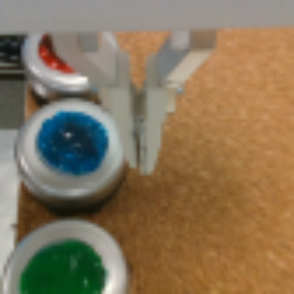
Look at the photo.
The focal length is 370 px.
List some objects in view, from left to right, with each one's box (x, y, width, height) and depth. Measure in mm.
- green button: [21, 242, 84, 52]; 193 mm
- blue button: [35, 112, 73, 63]; 220 mm
- red button: [38, 35, 36, 39]; 253 mm

